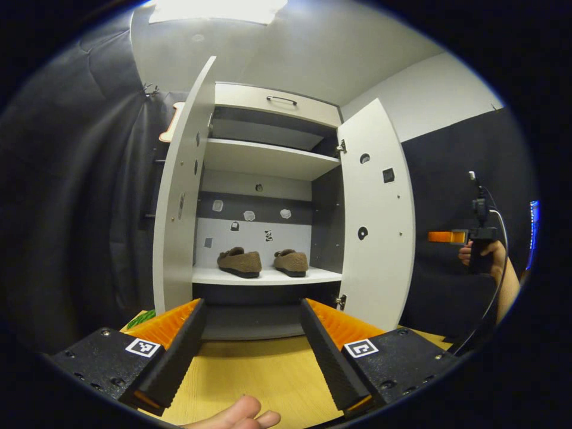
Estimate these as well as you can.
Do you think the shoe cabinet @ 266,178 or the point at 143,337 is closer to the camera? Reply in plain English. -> For the shoe cabinet @ 266,178 versus the point at 143,337, closer to the camera is the point at 143,337.
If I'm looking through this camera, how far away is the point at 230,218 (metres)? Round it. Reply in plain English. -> Judging by eye, the point at 230,218 is 0.72 m from the camera.
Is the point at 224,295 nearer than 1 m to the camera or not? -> Yes.
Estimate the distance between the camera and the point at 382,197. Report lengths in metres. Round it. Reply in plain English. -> The distance from the camera to the point at 382,197 is 0.43 m.
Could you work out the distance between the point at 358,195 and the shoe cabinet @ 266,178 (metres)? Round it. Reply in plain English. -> The Euclidean distance from the point at 358,195 to the shoe cabinet @ 266,178 measures 0.40 m.
